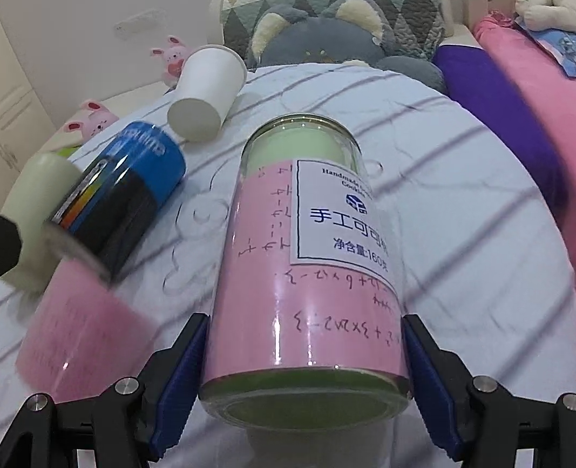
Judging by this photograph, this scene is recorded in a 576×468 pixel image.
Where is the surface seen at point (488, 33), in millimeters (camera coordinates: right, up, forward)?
(583, 595, 716)

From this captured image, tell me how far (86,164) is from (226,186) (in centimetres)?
23.3

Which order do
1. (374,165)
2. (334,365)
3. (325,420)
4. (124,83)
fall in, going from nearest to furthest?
(334,365) → (325,420) → (374,165) → (124,83)

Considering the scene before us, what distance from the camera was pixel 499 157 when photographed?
0.195 metres

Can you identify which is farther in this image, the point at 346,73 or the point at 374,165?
the point at 346,73

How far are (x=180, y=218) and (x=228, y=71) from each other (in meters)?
0.162

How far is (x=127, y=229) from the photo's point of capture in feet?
0.666

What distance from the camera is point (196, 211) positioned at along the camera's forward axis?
230 mm

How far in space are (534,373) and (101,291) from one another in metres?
0.196

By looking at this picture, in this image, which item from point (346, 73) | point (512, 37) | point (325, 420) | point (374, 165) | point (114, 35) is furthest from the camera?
point (114, 35)

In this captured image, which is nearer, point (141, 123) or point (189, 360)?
point (189, 360)

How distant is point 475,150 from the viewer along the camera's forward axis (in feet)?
0.668

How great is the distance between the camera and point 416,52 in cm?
74.9

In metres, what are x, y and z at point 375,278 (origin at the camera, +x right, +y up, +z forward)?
(0.026, -0.013, 0.096)

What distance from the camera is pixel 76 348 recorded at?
122 mm

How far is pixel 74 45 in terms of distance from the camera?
1198 millimetres

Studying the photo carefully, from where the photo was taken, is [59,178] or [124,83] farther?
[124,83]

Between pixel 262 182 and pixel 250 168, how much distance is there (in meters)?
0.020

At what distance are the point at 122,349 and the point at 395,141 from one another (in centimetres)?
21.9

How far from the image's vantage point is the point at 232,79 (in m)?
0.297

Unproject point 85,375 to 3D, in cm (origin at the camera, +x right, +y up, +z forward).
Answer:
(-9.5, -6.5, 12.3)

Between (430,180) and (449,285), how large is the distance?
0.257ft

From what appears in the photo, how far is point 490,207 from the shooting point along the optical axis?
16.8cm
